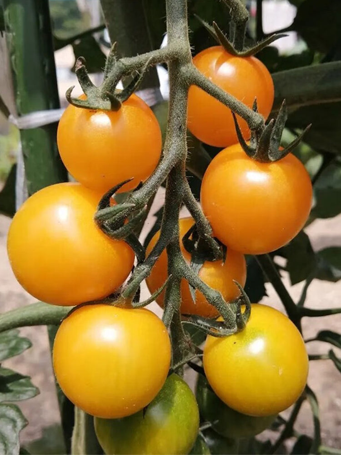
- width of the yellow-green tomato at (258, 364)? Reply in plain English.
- The physical width of the yellow-green tomato at (258, 364) comes out to 2.6cm.
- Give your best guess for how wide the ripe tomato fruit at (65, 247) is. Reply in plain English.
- A gripper closing on the ripe tomato fruit at (65, 247) needs an opening of about 2.8cm.
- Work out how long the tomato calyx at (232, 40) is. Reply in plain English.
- Taking its longest dimension, the tomato calyx at (232, 40) measures about 2.3cm.
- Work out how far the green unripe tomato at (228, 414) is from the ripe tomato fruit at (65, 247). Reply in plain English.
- As the crow flies, the green unripe tomato at (228, 414) to the ripe tomato fruit at (65, 247) is 9.3cm.
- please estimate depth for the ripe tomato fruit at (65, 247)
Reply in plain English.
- From the viewpoint of this photo, the ripe tomato fruit at (65, 247) is 18.4cm away.
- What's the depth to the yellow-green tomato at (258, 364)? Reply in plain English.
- In this image, the depth of the yellow-green tomato at (258, 364) is roughly 19.8cm.
